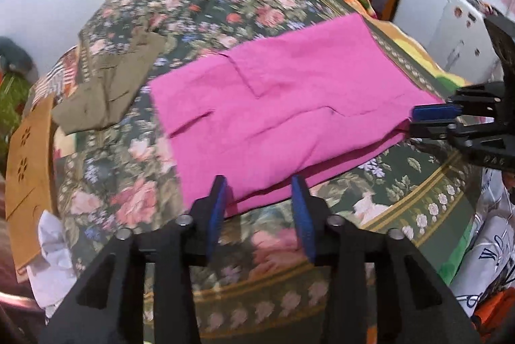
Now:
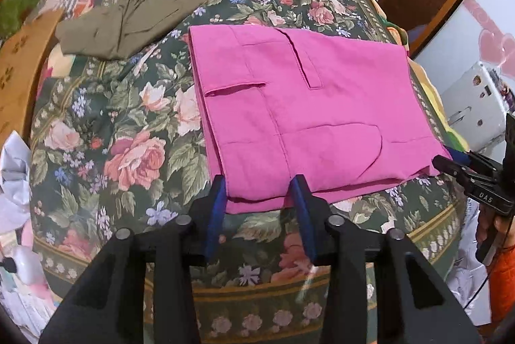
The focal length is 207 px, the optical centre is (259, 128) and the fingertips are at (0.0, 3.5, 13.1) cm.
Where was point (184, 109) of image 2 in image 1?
[164, 151]
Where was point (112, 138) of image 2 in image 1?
[117, 192]
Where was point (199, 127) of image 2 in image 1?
[176, 163]
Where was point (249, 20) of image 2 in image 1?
[200, 53]
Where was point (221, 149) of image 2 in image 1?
[185, 180]
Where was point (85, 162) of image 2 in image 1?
[107, 217]
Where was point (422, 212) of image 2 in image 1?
[413, 175]
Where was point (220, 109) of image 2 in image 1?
[180, 146]
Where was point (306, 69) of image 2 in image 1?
[250, 80]
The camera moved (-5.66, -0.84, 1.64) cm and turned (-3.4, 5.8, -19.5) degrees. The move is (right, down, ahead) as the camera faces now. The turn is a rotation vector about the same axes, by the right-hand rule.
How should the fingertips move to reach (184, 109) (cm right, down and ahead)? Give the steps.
Same point in image 1: (164, 151)
Lens distortion: too large to triangulate
Depth ~ 17.8 cm
Right of the camera ~ -6.7 cm
Down from the camera ~ -1.7 cm
Offset = (right, down, depth) - fingertips = (-6.7, -1.7, 17.8) - (0.0, 3.5, 13.1) = (-6.7, -5.2, 4.7) cm
Would closing now pinch that exact spot? no
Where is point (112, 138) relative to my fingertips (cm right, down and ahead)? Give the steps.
Same point in image 1: (117, 192)
Lens distortion: too large to triangulate
Depth ~ 15.6 cm
Right of the camera ~ -13.5 cm
Down from the camera ~ 0.9 cm
Offset = (right, down, depth) - fingertips = (-13.5, 0.9, 15.6) - (0.0, 3.5, 13.1) = (-13.5, -2.6, 2.5) cm
Would closing now pinch that exact spot? no
